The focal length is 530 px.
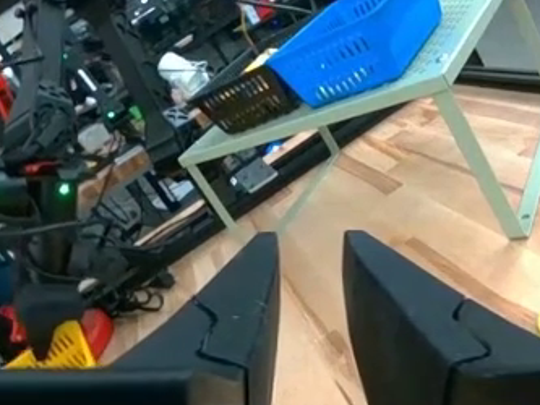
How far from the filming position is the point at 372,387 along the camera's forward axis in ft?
0.29

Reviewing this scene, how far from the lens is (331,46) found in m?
0.40

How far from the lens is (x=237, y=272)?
8.5cm

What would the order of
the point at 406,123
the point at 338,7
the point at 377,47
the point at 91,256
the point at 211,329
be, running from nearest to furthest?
the point at 211,329
the point at 377,47
the point at 338,7
the point at 91,256
the point at 406,123

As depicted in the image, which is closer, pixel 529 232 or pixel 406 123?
pixel 529 232

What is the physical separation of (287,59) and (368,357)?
367mm

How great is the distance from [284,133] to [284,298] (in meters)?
0.17

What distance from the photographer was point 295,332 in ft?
1.58

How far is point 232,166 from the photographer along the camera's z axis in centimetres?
86.8

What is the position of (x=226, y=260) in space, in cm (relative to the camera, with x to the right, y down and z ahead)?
(-5.6, 7.3, 68.6)

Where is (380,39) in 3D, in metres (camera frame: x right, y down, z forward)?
(0.082, -0.121, 0.386)

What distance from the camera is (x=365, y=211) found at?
591 millimetres

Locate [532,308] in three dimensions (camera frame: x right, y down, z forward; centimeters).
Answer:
(17.8, 7.2, 35.9)

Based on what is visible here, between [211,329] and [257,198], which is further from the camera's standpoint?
[257,198]

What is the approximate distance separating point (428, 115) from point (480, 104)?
0.08 meters

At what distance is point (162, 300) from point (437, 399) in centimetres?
64.4

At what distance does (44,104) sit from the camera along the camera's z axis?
560 millimetres

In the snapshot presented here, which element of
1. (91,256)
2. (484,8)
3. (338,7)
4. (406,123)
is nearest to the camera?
(484,8)

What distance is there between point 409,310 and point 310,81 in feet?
1.25

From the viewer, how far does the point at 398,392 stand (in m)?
0.08

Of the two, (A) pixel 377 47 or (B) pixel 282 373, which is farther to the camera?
(B) pixel 282 373

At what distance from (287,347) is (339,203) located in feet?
0.73

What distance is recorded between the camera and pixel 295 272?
0.56m
